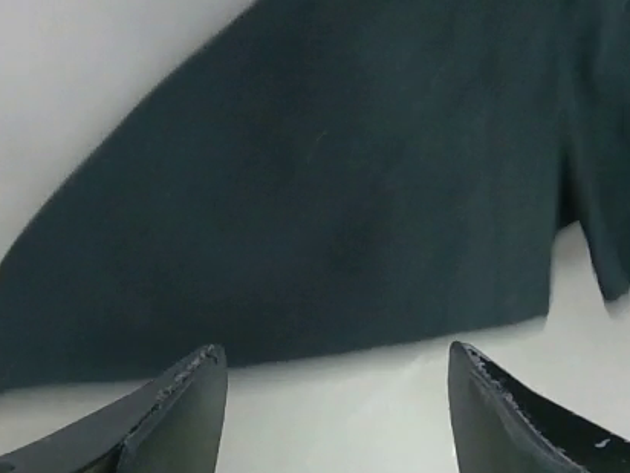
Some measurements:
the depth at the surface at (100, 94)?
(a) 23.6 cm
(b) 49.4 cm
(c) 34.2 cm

(a) 23.6 cm

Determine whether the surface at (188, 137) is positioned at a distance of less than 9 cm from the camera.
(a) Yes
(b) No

(b) No

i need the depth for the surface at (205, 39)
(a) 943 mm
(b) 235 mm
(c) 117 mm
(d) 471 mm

(b) 235 mm

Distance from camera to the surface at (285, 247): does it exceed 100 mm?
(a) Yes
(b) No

(a) Yes

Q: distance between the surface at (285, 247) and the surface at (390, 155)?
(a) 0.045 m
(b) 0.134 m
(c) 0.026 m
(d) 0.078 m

(a) 0.045 m

